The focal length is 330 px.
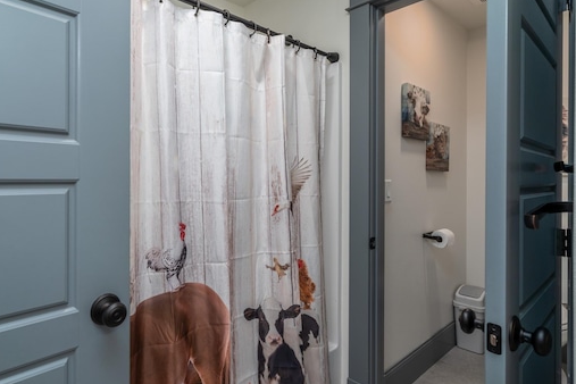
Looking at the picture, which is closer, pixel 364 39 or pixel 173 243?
pixel 173 243

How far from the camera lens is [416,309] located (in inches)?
91.6

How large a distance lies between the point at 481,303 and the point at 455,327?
1.04 feet

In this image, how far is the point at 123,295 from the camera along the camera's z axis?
865 millimetres

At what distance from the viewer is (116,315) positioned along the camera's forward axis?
790 millimetres

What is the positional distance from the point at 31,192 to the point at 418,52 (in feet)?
7.84

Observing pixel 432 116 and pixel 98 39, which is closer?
pixel 98 39

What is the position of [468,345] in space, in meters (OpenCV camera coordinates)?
(1.41, 1.21, 2.72)

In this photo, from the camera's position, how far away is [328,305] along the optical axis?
1.86 metres

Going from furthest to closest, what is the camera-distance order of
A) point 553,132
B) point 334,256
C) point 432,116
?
point 432,116
point 334,256
point 553,132

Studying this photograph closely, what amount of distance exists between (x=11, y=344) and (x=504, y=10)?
128cm

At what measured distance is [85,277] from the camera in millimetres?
779

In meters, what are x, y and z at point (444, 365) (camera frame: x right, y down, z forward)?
(1.12, 1.25, 2.49)

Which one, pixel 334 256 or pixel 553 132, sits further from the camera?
pixel 334 256

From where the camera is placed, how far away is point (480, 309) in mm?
2602

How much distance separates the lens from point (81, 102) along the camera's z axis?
764 mm

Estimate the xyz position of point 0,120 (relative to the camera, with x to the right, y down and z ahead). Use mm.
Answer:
(-619, -153, 648)

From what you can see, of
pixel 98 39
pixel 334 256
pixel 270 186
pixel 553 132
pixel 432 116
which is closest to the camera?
pixel 98 39

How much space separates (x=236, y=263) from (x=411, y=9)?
201cm

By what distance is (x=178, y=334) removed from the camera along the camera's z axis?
1.23 m

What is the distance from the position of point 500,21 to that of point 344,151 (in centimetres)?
109

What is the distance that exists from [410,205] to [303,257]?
0.96m

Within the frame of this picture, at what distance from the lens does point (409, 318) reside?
2.26 meters
